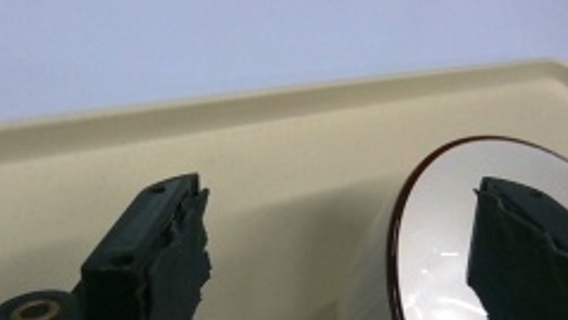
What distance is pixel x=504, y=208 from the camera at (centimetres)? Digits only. 9.0
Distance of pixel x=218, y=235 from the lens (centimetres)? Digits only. 17.2
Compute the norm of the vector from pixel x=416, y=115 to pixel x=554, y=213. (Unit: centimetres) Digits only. 17.0
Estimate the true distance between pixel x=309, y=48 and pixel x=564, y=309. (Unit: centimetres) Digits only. 19.9
